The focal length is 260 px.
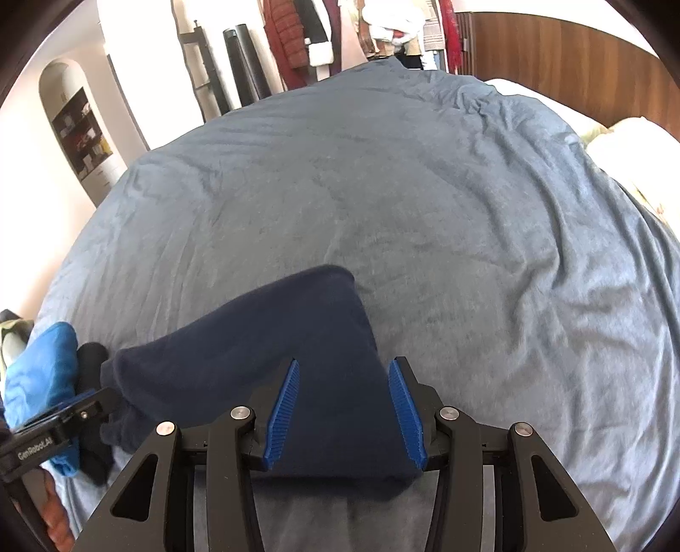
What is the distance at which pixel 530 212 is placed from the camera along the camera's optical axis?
25.9 cm

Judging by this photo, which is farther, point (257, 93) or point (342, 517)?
point (257, 93)

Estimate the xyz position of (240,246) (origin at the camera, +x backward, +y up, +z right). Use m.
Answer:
(-0.307, 0.059, -0.131)

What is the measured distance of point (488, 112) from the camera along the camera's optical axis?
434 mm

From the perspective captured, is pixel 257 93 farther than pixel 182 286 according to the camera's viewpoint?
Yes

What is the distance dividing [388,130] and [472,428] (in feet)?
1.764

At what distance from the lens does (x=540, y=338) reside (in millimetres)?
179

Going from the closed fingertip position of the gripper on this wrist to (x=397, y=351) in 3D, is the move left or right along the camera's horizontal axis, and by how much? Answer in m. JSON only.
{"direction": "right", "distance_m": 0.040}

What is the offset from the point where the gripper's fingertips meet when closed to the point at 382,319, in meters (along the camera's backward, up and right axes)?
(-0.089, 0.014, 0.030)

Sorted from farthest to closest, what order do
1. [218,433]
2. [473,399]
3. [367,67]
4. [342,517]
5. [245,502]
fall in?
[367,67]
[473,399]
[342,517]
[218,433]
[245,502]

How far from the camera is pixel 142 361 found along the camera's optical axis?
161 millimetres

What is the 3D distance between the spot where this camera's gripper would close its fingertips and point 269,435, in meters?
0.069

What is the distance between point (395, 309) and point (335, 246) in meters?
0.100

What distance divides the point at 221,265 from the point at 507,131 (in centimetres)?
56.4

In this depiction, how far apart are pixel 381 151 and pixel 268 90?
1273 millimetres

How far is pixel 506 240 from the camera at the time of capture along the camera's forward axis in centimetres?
24.5

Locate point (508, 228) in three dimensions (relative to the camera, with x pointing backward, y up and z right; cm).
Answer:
(-25.3, 7.4, 18.6)

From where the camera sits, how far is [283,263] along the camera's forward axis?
0.276 m

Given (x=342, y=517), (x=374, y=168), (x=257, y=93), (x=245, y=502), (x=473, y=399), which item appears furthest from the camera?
(x=257, y=93)

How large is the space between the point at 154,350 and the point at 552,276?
1.238ft

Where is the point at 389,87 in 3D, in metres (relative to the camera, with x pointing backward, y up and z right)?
(-0.666, 0.682, 0.148)

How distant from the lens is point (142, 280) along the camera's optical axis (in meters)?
0.314

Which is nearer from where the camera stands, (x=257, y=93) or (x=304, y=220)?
(x=304, y=220)

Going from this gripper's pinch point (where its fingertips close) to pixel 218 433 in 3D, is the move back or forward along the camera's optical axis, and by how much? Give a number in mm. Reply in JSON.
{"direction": "back", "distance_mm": 67}

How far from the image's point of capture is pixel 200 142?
702mm

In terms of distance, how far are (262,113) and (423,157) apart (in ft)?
2.213

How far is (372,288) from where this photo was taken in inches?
9.37
